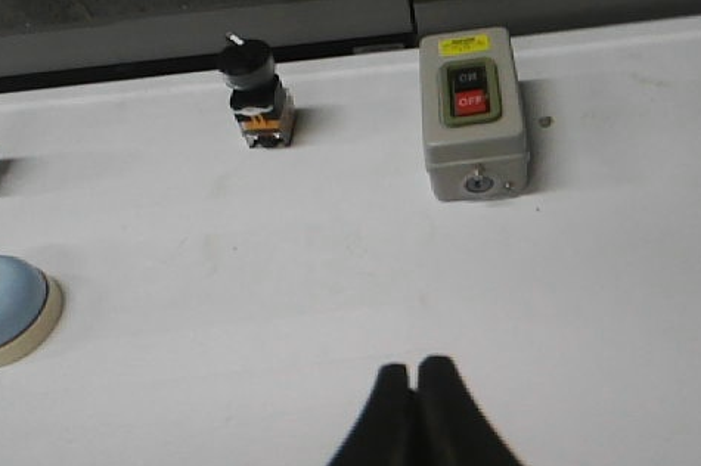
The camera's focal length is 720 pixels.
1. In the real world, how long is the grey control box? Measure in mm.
106mm
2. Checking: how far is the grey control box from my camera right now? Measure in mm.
406mm
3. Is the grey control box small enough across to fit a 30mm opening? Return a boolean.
false
